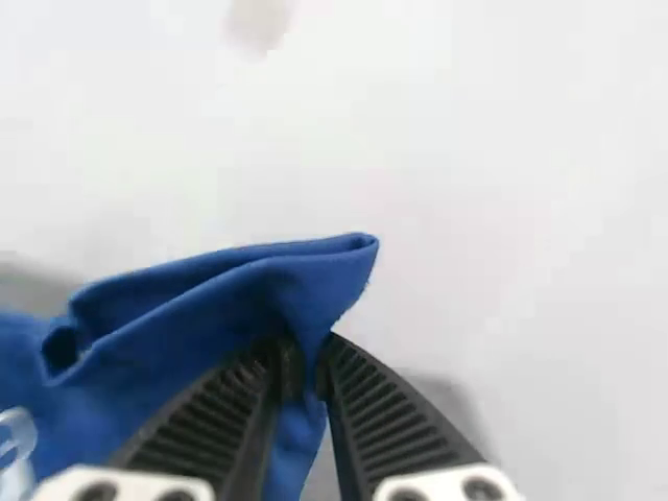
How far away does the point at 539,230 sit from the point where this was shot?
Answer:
26 inches.
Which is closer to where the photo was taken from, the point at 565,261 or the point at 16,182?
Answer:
The point at 16,182.
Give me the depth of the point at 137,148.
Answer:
21 inches.
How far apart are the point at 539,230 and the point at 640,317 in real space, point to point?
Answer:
7 inches.
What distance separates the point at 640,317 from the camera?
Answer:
22 inches.
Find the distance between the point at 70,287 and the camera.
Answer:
23 inches.
